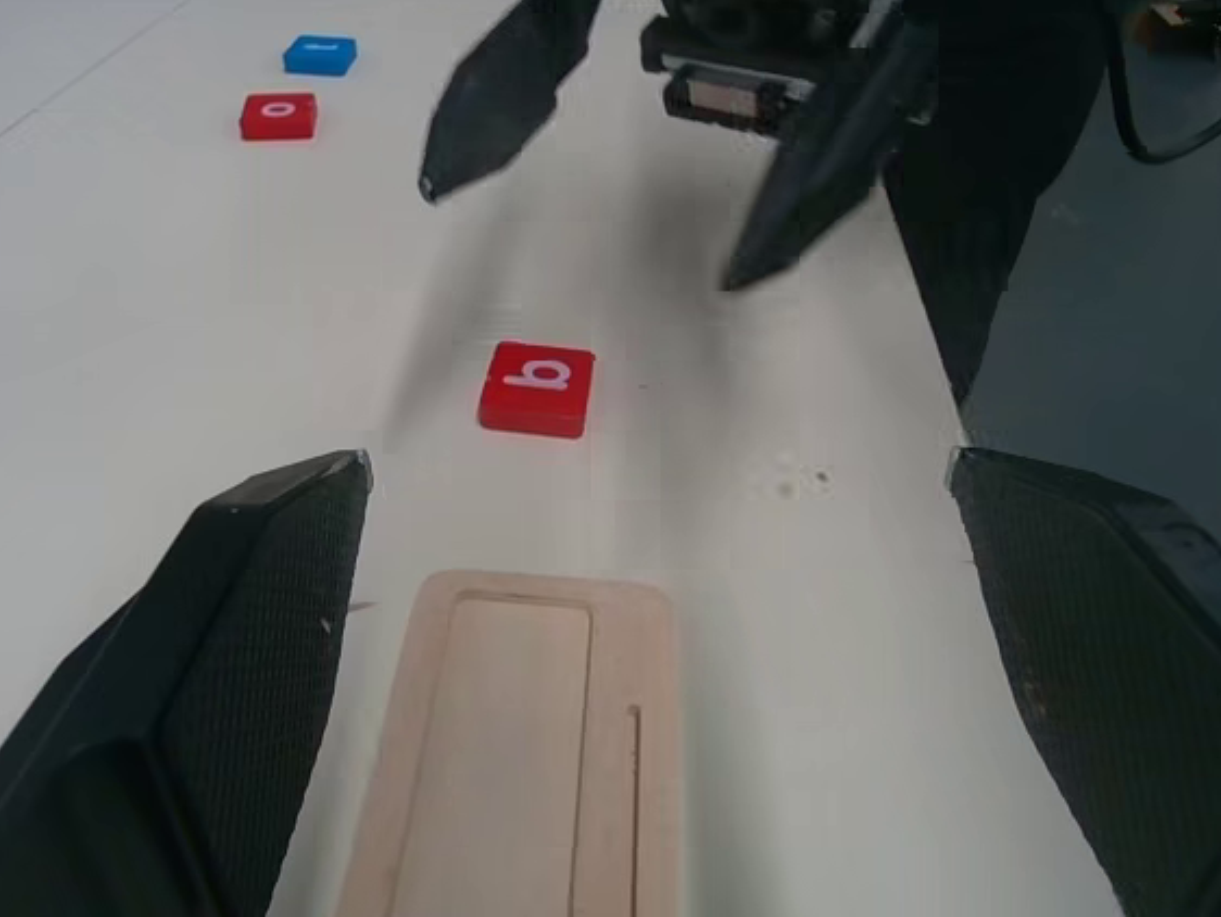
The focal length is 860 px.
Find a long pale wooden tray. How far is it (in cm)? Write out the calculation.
Position in the image: (520, 798)
Endpoints: (381, 744), (678, 744)
Size in the image = 678 - 381 = 297 px
Actual size ~ 6.5 cm
Depth = focal length * actual size / size in the image = 860 * 6.5 / 297 = 18.8 cm
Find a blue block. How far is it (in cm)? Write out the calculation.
Position in the image: (322, 57)
Endpoints: (285, 55), (357, 55)
Size in the image = 357 - 285 = 72 px
Actual size ~ 3.8 cm
Depth = focal length * actual size / size in the image = 860 * 3.8 / 72 = 45.4 cm
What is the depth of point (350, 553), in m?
0.097
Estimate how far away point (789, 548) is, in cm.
23.6
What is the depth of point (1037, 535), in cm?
8.5
